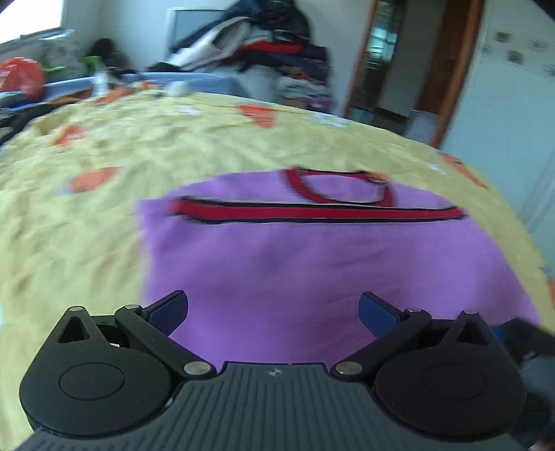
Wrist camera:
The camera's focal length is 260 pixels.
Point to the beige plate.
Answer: beige plate not found
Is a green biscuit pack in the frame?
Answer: no
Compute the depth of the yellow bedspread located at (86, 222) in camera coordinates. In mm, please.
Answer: around 234 millimeters
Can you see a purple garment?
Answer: yes
